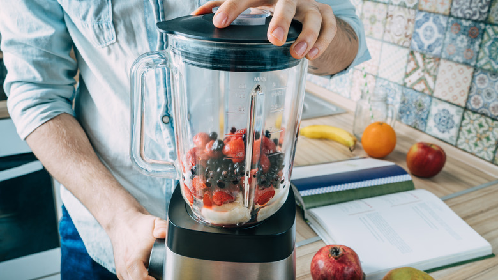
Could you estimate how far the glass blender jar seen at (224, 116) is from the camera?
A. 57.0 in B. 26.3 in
B.
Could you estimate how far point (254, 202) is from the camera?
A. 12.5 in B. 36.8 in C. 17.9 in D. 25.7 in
D.
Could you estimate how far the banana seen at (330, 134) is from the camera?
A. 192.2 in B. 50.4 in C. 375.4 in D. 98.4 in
B.
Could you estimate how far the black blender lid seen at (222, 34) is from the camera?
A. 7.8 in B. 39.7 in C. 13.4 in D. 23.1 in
D.
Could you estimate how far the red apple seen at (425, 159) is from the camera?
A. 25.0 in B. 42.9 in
B.
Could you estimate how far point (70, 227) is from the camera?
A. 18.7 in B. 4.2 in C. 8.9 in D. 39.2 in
D.
